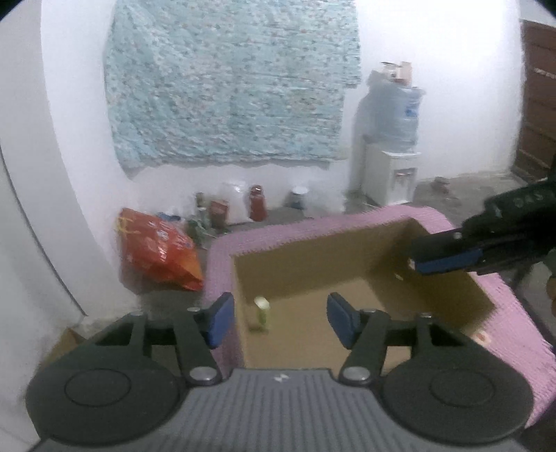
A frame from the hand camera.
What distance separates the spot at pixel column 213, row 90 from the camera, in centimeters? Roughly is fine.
107
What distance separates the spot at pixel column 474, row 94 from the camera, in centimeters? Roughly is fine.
138
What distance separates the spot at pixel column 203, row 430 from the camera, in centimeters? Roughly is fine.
4
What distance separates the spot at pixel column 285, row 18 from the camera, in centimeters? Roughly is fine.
92
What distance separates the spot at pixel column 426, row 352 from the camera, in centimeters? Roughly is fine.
6
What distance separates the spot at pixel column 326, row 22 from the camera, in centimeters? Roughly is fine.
97
